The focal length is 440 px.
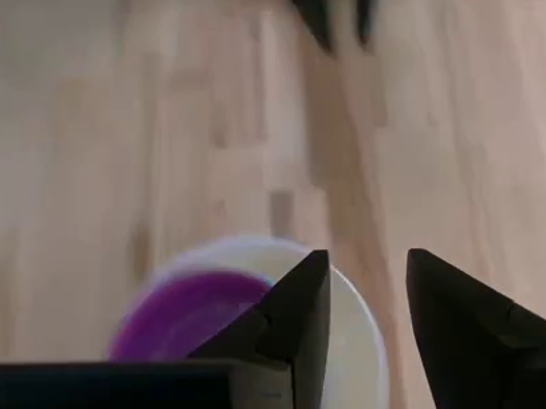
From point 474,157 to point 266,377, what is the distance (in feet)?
1.091

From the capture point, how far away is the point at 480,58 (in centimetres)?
35.5

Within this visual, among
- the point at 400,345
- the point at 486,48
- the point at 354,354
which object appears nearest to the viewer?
the point at 354,354

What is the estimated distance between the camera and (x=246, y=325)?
0.069 meters

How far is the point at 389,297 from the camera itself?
0.307 meters

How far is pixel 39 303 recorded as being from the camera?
33.5 cm

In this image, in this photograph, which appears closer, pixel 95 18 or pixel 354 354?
pixel 354 354

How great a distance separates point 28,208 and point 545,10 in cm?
47.1

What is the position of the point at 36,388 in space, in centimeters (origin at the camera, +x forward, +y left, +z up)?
(3.8, 1.9, -1.5)

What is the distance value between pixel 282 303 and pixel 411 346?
9.98 inches

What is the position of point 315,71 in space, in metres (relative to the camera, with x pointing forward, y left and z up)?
(0.368, -0.037, 0.114)

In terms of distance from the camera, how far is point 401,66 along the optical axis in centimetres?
36.1

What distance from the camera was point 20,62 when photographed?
0.401 m

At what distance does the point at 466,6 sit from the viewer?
1.223 ft

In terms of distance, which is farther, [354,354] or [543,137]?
[543,137]

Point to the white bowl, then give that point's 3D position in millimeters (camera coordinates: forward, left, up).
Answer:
[357,350], at (249, -49, -85)

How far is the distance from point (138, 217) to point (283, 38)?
0.195 metres

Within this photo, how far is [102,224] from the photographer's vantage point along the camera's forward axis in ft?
1.141
